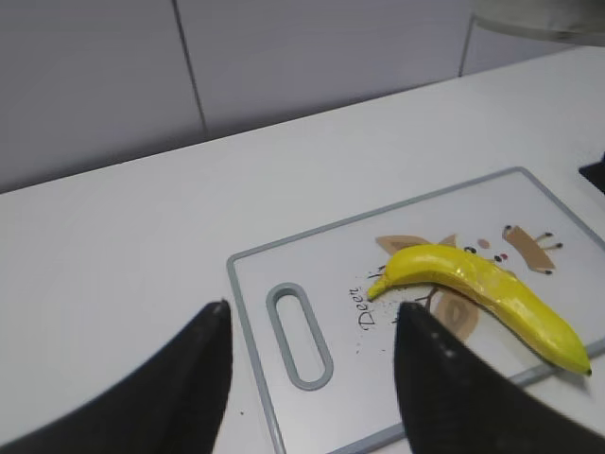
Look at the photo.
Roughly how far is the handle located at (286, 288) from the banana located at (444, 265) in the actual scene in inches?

Just about 6.0 inches.

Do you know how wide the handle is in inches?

Probably around 1.6 inches.

